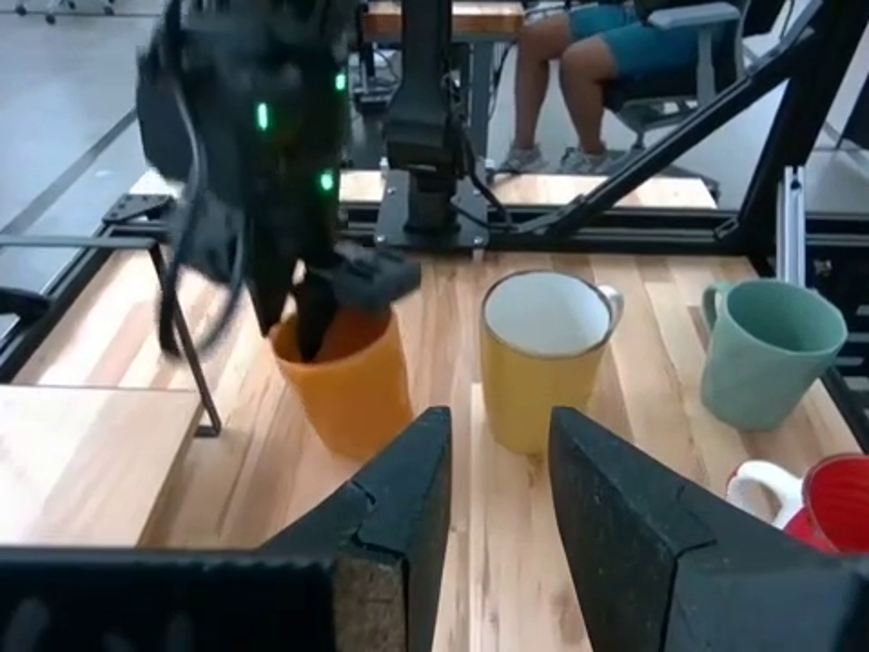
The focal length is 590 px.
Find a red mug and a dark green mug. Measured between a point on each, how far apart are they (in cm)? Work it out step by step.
Red mug: pixel (862, 507), depth ≈ 35.2 cm
Dark green mug: pixel (773, 324), depth ≈ 48.1 cm
Gap across the image ≈ 11.4 cm
Depth gap = 48.1 - 35.2 = 12.9 cm
Distance = √(gap across the image² + depth gap²) = √(11.4² + 12.9²) = 17.2 cm
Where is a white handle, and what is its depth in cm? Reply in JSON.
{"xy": [759, 473], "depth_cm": 35.3}
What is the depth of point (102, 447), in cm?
40.9
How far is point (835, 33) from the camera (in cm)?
51.6
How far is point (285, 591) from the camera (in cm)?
3.5
